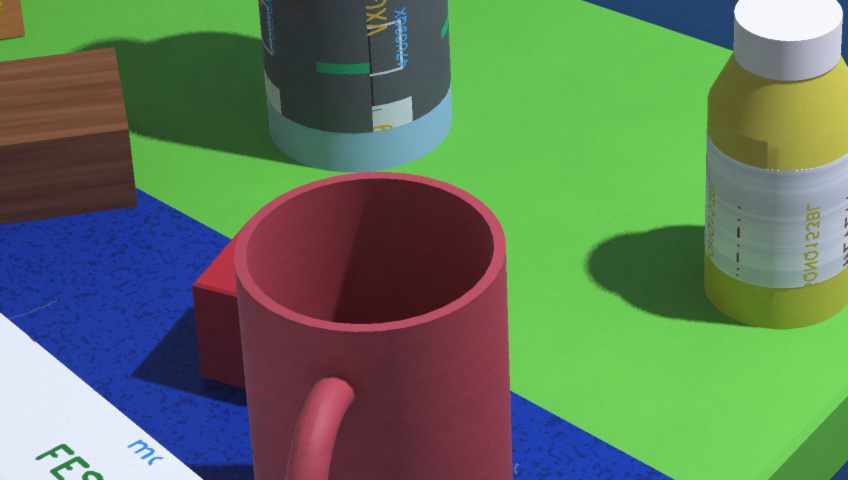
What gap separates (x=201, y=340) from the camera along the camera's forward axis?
33.13 inches

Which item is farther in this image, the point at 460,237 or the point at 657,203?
the point at 657,203

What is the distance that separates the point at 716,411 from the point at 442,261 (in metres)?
0.109

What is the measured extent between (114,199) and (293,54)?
7.2 cm

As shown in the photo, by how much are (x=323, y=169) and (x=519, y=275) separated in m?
0.085

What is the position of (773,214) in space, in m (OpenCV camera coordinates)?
(0.099, -0.007, 0.836)

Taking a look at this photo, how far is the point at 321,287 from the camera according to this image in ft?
2.539

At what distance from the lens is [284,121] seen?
936 mm

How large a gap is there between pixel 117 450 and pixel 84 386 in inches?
1.02

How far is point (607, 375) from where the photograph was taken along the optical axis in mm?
845

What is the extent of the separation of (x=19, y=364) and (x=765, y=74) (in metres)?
0.236

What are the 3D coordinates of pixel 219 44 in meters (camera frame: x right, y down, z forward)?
(-0.069, -0.066, 1.000)

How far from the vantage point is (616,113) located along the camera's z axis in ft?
3.136

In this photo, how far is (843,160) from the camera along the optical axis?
2.730 feet

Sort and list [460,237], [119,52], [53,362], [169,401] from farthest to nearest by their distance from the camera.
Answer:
[119,52] → [169,401] → [460,237] → [53,362]

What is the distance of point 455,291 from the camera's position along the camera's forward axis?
770 mm

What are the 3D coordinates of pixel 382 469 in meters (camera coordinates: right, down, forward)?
(-0.010, 0.057, 0.731)

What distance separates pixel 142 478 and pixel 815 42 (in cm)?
24.9

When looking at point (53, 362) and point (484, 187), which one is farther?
point (484, 187)

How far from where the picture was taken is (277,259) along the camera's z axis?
29.84 inches

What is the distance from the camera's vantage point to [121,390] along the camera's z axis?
0.848m

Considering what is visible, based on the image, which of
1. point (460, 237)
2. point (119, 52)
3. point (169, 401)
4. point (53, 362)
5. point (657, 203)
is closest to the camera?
point (53, 362)

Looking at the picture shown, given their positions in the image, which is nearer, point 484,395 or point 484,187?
point 484,395
